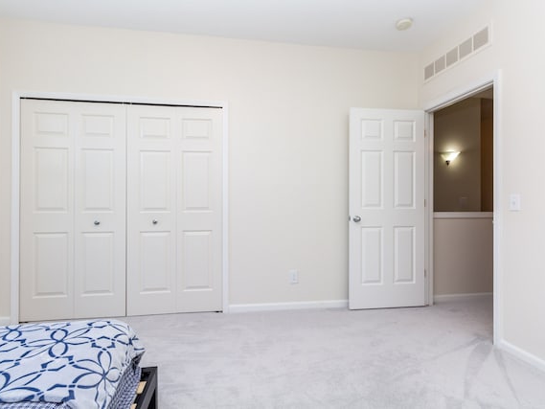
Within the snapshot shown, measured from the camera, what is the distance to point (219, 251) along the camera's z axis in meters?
3.28

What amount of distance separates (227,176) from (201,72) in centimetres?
104

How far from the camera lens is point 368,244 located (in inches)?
132

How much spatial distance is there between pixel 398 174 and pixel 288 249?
52.8 inches

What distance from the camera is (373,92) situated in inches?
140

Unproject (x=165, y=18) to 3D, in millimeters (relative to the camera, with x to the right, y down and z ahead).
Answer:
(-936, -1620, 2917)

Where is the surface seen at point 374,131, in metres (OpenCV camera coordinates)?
(1.01, -0.73, 3.35)

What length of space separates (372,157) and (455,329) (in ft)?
5.52

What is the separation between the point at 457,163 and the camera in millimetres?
4926

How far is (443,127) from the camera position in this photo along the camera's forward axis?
484 cm

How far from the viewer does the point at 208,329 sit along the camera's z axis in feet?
9.23

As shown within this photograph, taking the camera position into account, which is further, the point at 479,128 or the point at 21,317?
the point at 479,128

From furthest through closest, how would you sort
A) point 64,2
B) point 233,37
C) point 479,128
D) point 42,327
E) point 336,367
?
point 479,128 > point 233,37 > point 64,2 > point 336,367 > point 42,327

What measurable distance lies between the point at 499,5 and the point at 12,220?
4.29m

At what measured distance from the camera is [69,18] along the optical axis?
291cm

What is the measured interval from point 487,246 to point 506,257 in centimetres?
155

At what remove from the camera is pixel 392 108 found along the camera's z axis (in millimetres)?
3590

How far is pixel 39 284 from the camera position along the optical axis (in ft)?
9.86

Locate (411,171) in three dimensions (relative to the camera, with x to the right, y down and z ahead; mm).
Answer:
(1407, -330, 3409)

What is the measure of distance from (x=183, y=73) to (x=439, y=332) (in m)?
3.21

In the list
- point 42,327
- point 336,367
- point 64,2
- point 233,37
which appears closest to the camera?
point 42,327

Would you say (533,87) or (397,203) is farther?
(397,203)

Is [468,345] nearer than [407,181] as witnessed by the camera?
Yes
